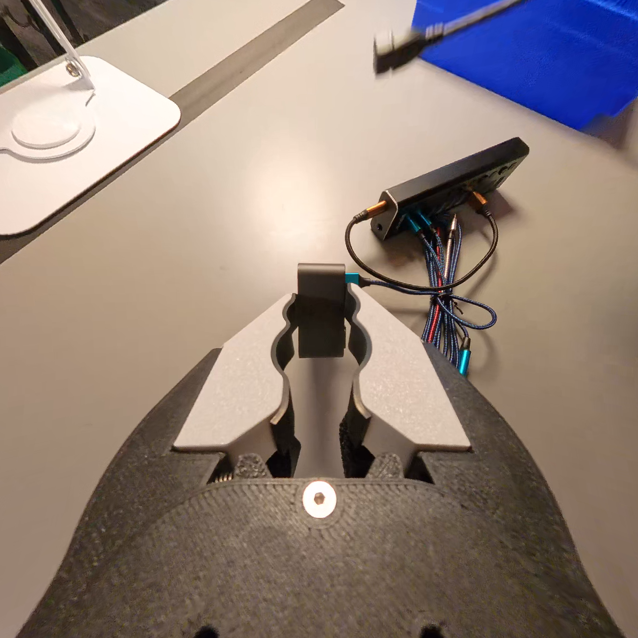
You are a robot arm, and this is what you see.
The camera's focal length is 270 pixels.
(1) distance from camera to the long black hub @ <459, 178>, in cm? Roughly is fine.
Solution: 25 centimeters from the camera.
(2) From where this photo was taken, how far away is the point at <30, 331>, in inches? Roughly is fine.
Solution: It's about 9 inches away.
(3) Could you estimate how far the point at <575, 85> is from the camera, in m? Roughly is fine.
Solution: Estimated at 0.33 meters.
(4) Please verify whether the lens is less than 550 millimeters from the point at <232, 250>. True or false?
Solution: True.
